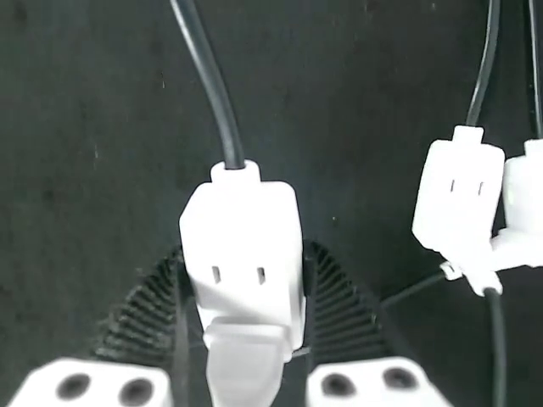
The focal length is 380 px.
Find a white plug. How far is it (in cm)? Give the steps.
Location: (462, 173)
Endpoints: (457, 269), (459, 125)
Size in pixels = sqrt((459 - 457)**2 + (269 - 125)**2) = 144 px
True size ~ 6.8 cm
Depth = focal length * true size / size in pixels = 380 * 6.8 / 144 = 17.9 cm
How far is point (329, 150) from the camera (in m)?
0.19
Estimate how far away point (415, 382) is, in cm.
7.5
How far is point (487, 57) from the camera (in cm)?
17.6
